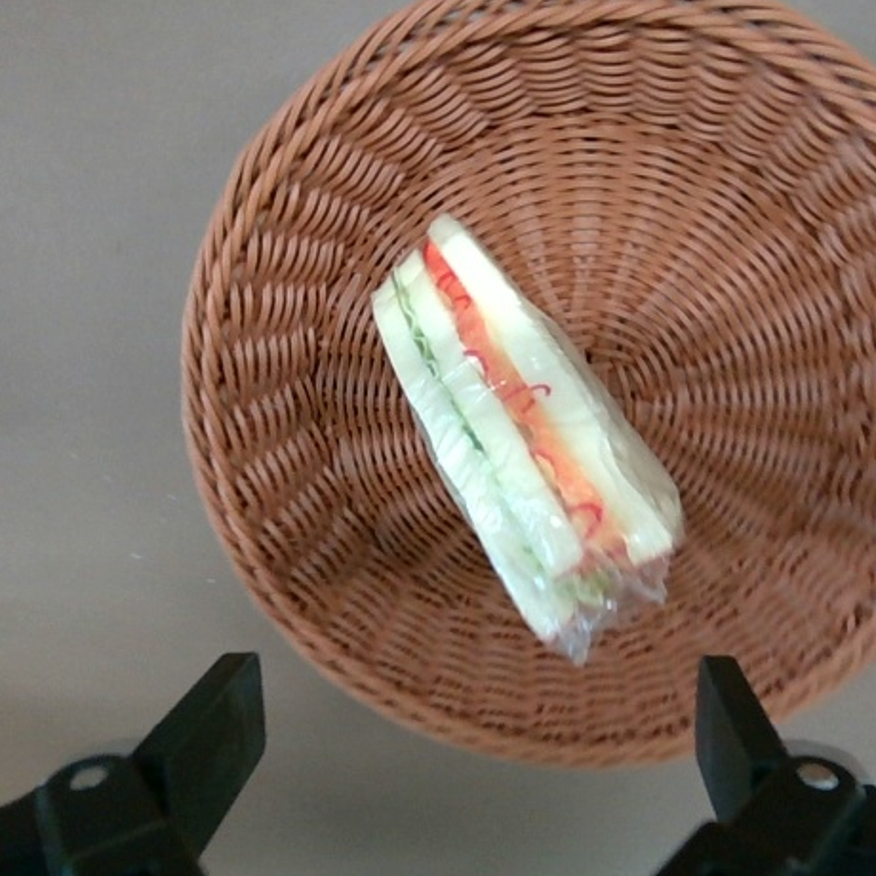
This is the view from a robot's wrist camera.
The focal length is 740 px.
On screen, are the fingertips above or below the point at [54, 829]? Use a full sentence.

In the picture, the fingertips are above the point at [54, 829].

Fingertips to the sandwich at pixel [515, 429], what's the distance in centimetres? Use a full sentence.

The sandwich at pixel [515, 429] sits 8.1 cm from the gripper's fingertips.

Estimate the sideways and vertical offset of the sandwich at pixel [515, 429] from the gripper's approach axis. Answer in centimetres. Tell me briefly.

Move 0.5 cm to the right and 4.1 cm up.

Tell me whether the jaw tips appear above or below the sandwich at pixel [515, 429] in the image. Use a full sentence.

The jaw tips appear below the sandwich at pixel [515, 429] in the image.

